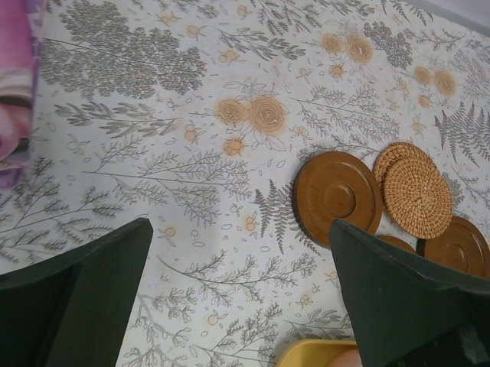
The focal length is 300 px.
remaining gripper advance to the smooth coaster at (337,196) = 11.9 cm
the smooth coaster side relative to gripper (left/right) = right
